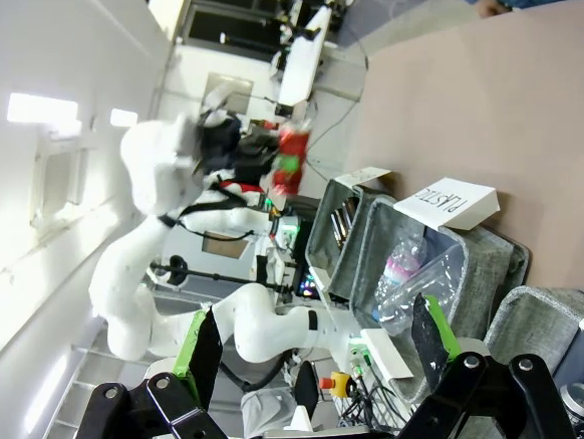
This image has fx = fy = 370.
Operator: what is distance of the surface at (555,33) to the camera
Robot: approximately 30.2 cm
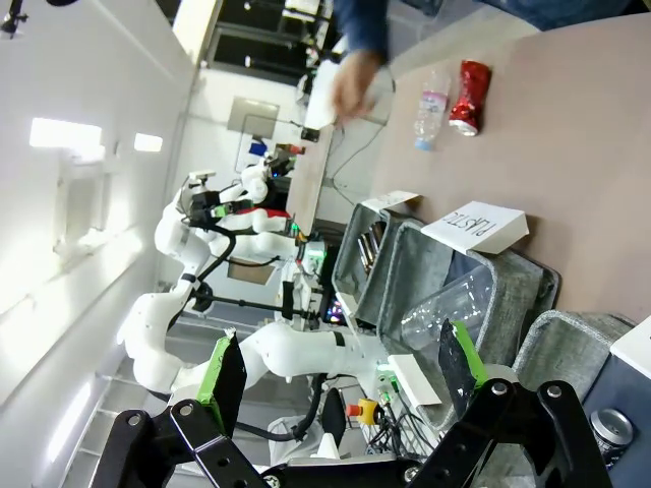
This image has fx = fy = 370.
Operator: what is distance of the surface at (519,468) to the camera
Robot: approximately 26.8 cm
